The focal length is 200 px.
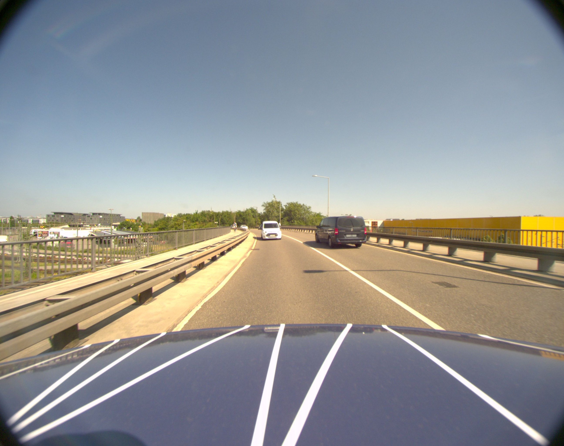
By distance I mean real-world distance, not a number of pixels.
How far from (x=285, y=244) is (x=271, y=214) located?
1964 inches

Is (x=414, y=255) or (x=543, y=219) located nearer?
(x=414, y=255)

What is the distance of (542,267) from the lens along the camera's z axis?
5.04 meters

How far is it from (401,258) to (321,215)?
66.4 meters

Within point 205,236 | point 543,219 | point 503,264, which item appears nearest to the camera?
point 503,264

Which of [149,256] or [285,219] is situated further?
[285,219]

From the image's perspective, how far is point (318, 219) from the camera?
197 feet

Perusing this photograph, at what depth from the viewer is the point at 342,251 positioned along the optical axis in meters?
9.93

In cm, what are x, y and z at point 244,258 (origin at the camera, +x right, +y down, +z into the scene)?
(-189, 160, 964)

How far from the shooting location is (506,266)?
20.4ft

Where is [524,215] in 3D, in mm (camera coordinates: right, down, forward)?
(87922, -3487, 72195)

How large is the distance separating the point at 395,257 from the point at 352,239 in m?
1.93

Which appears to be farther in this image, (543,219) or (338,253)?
(543,219)

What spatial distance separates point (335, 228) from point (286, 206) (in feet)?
199

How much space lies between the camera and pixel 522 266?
20.4 feet

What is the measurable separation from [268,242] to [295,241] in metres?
2.42

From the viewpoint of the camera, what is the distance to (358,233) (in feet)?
30.5

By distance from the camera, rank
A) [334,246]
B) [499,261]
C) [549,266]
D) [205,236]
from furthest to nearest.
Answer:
[205,236]
[334,246]
[499,261]
[549,266]

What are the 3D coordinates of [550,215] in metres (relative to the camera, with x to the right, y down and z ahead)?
(97.57, -3.36, 72.29)

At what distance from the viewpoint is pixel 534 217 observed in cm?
7231

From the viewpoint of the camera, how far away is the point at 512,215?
74.5m

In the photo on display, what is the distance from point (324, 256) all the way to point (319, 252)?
1.17 meters

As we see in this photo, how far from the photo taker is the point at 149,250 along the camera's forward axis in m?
7.98
